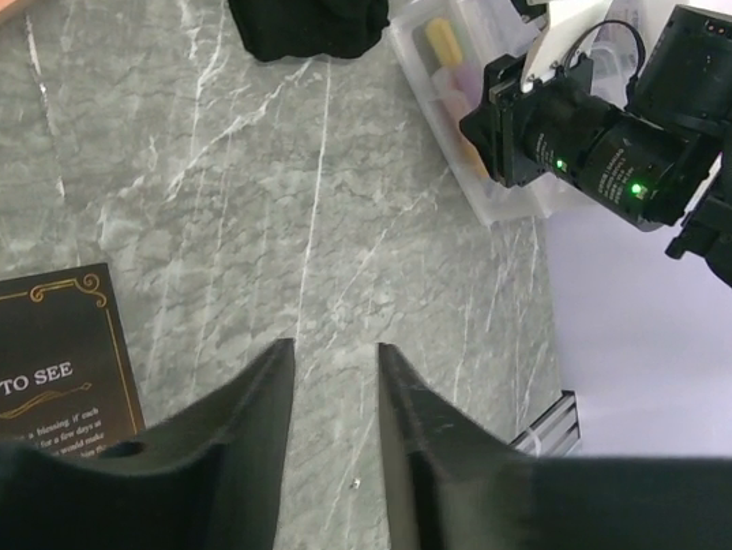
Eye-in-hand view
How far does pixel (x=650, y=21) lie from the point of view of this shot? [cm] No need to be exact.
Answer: About 38 centimeters.
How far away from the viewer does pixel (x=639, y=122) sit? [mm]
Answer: 330 millimeters from the camera.
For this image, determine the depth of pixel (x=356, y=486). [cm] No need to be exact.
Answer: Somewhere near 41 centimeters.
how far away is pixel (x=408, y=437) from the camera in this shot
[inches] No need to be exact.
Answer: Around 3 inches.
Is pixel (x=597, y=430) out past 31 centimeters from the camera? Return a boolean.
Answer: true
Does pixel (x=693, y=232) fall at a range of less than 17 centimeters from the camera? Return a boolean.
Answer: false
